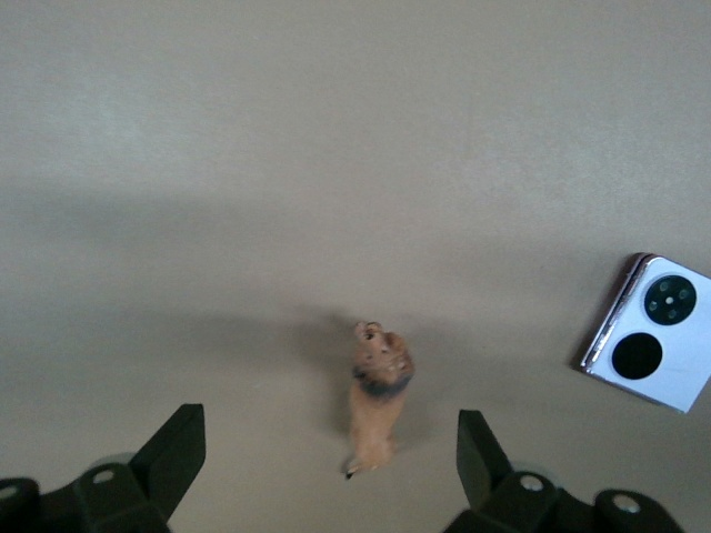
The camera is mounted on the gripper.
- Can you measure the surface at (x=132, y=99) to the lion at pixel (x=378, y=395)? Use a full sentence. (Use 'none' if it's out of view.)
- From the surface at (x=132, y=99) to the lion at pixel (x=378, y=395) it is 226 millimetres.
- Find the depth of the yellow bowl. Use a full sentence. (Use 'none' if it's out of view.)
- none
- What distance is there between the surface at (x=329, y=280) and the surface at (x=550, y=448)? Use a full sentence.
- A string stretched from the surface at (x=329, y=280) to the surface at (x=550, y=448) would measure 191 millimetres.
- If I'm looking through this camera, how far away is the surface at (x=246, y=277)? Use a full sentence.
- Along the camera's viewing axis, the surface at (x=246, y=277) is 277 millimetres out.
